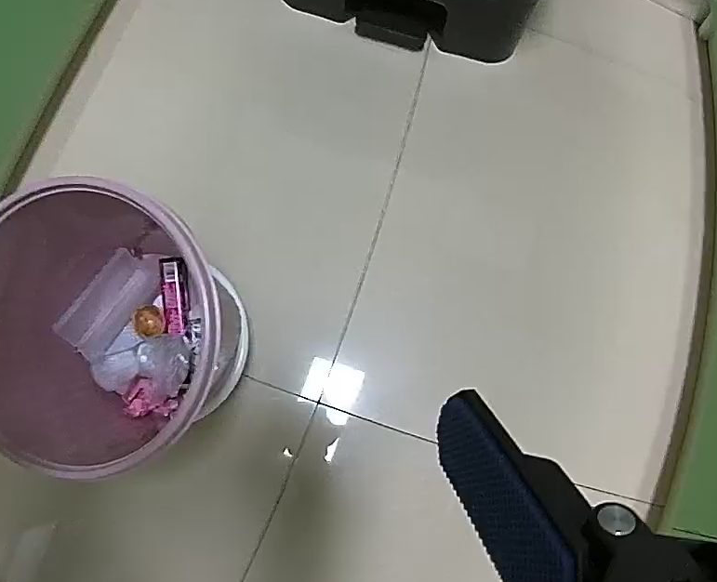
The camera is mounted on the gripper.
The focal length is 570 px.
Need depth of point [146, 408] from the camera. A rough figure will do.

20 in

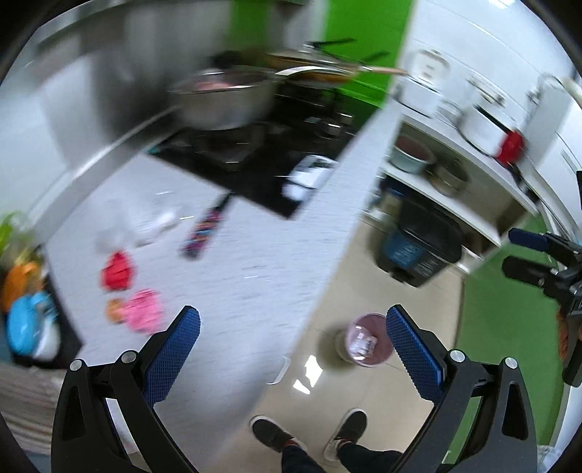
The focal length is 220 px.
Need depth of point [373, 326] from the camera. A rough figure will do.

34 in

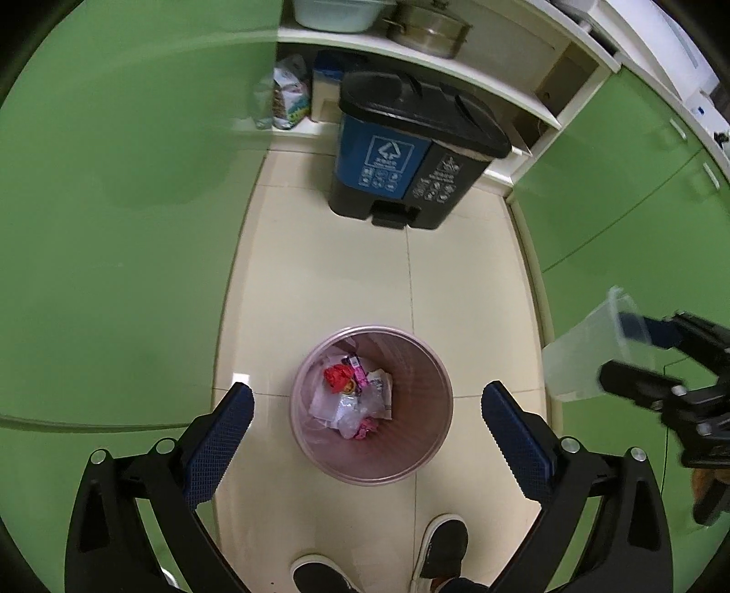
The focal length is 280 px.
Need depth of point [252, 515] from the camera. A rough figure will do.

18 in

